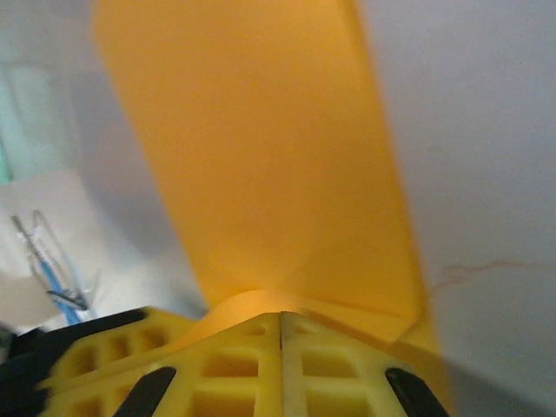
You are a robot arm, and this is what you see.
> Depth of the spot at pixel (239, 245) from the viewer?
11.6 cm
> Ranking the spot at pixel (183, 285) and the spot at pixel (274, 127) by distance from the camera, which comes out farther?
the spot at pixel (183, 285)
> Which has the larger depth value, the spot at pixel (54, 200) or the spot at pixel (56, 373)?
the spot at pixel (54, 200)
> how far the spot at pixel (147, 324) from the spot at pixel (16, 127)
31.9 cm
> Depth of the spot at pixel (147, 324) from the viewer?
13.3 cm
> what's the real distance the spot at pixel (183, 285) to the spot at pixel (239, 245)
6.0 cm
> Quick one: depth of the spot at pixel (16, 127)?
33.7 cm
